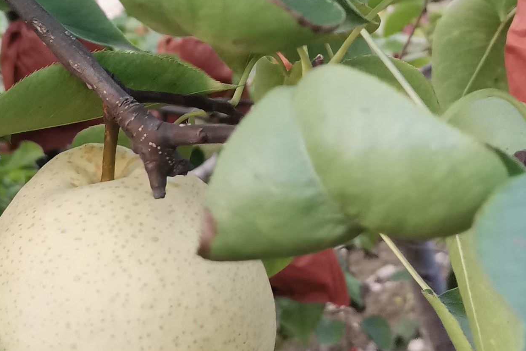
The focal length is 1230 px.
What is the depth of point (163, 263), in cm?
47.1
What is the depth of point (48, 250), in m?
0.479
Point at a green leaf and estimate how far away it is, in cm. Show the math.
Pixel: (341, 169)
Endpoints: (209, 186), (497, 156)
Span in the image = √((497 - 209)² + (186 - 156)²) = 290 px
Real span ≈ 7.8 cm
Distance from the camera = focal length · real span / span in the image = 1230 · 7.8 / 290 = 33.1 cm
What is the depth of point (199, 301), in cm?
47.2
